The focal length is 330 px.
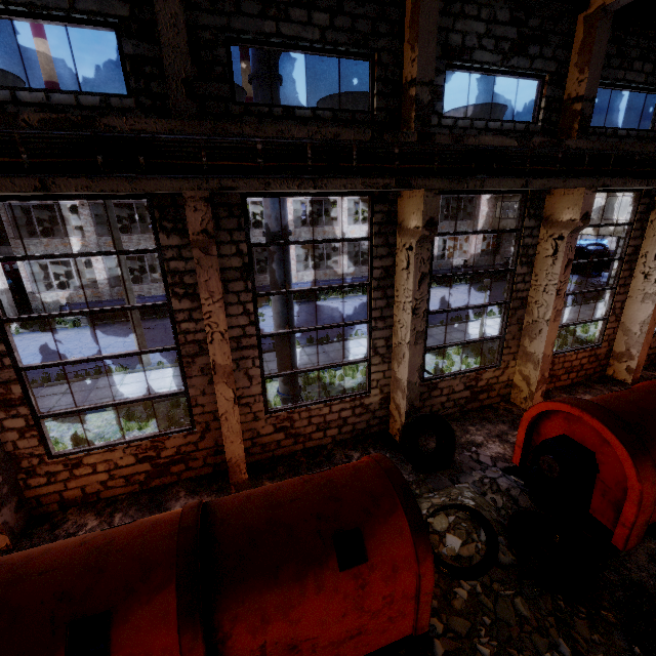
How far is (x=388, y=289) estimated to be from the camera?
818cm

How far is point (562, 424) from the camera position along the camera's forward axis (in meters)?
7.07

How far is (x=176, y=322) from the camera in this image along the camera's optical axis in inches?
269

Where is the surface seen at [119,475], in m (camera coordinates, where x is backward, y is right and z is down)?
(-7.43, -4.73, 3.33)

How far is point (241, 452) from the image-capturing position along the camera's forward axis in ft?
24.1

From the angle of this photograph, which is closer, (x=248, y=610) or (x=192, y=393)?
(x=248, y=610)

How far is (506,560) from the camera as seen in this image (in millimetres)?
5605

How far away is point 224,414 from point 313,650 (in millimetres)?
4077

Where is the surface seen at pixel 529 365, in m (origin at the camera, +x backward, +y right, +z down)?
(-10.03, 6.16, 1.14)

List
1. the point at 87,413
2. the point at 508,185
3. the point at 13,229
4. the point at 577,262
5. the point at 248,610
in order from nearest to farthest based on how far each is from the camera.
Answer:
the point at 248,610, the point at 508,185, the point at 577,262, the point at 87,413, the point at 13,229

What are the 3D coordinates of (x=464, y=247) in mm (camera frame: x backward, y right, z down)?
(-33438, 13950, -8203)

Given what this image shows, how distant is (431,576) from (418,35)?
907 centimetres

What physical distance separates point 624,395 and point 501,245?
29807 mm

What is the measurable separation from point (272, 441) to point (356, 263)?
2901 cm

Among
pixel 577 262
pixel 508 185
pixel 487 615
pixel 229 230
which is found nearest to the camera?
pixel 487 615

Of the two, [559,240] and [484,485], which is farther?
[559,240]

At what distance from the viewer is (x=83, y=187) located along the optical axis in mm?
4875

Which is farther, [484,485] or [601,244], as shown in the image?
[601,244]

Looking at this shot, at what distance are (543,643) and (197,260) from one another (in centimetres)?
810

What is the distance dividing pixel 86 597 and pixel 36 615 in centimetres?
46

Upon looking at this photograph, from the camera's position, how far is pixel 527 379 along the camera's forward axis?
1017cm

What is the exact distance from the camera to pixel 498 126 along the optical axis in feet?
25.5

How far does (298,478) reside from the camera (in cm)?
535
